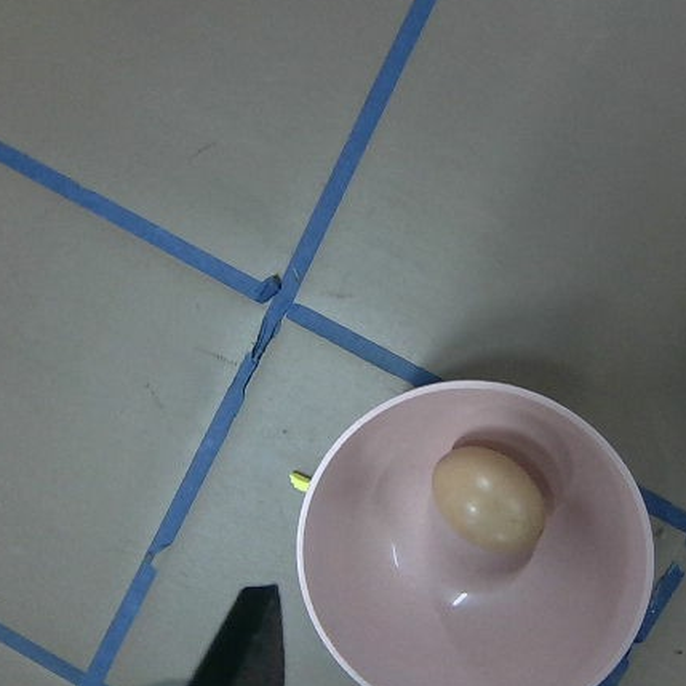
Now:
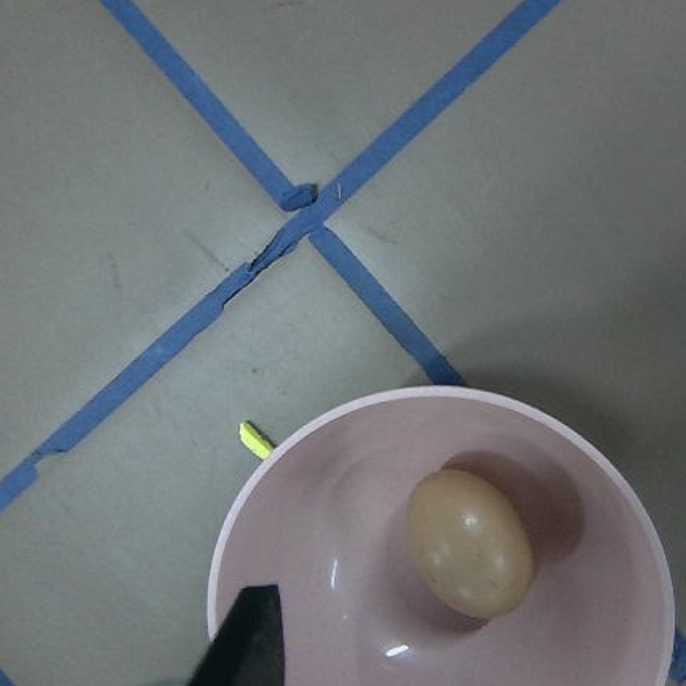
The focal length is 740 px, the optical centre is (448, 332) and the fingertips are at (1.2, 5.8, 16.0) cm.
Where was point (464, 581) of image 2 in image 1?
[494, 527]
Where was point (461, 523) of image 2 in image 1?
[476, 485]
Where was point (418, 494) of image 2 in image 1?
[436, 476]
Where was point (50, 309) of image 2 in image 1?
[119, 443]
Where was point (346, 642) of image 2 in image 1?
[427, 607]
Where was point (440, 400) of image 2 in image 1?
[424, 398]
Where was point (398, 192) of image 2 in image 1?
[340, 257]
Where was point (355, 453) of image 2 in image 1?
[379, 463]
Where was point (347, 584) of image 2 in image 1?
[412, 564]
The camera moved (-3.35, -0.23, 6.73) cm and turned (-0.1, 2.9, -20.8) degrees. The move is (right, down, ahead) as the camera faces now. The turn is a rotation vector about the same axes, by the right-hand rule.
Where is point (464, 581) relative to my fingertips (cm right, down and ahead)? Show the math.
In image 1: (494, 527)
Lens distortion: small
Without the rotation = (494, 527) rotated by (0.1, -2.9, 20.8) degrees = (385, 523)
Shift in x = 385 - 464 = -79 px
Pixels from centre = 385 - 448 = -63 px
Depth = (focal length * move right - pixels from centre * move ahead) / shift = (740 * (-3.35) - (-63) * 6.73) / (-79) = (-2479 - (-423.99)) / (-79) = -2055.01 / (-79) = 26.0 cm
Right of the camera = (x - centre x) * depth / focal length = (464 - 448) * 26.0 / 740 = 0.6 cm
Down from the camera = (y - centre y) * depth / focal length = (581 - 332) * 26.0 / 740 = 8.7 cm
From the fingertips = (right, down, depth) - fingertips = (0.6, 8.7, 26.0) - (1.2, 5.8, 16.0) = (-0.6, 2.9, 10.0) cm
Between the fingers? no
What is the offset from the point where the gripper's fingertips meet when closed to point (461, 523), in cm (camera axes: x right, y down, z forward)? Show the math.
In image 1: (476, 485)
Lens distortion: small
Without the rotation = (476, 485) rotated by (0.1, -2.9, 20.8) degrees = (383, 477)
Shift in x = 383 - 461 = -78 px
Pixels from centre = 383 - 448 = -65 px
Depth = (focal length * move right - pixels from centre * move ahead) / shift = (740 * (-3.35) - (-65) * 6.73) / (-78) = (-2479 - (-437.45)) / (-78) = -2041.55 / (-78) = 26.2 cm
Right of the camera = (x - centre x) * depth / focal length = (461 - 448) * 26.2 / 740 = 0.5 cm
Down from the camera = (y - centre y) * depth / focal length = (523 - 332) * 26.2 / 740 = 6.8 cm
From the fingertips = (right, down, depth) - fingertips = (0.5, 6.8, 26.2) - (1.2, 5.8, 16.0) = (-0.7, 1.0, 10.2) cm
Between the fingers? no
